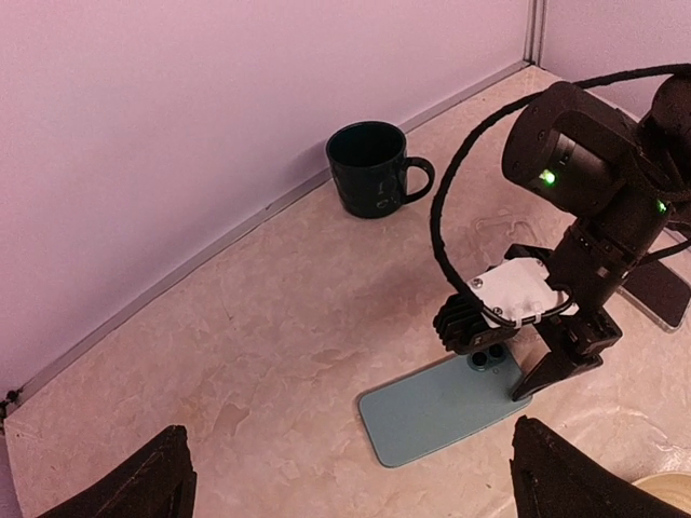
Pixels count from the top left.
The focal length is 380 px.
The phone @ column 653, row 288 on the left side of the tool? no
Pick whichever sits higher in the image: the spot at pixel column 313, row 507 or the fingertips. the fingertips
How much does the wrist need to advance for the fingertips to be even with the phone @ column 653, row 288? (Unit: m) 0.212 metres
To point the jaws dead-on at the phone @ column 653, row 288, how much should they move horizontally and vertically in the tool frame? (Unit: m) 0.336 metres right, 0.083 metres down
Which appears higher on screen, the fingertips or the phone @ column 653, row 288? the phone @ column 653, row 288
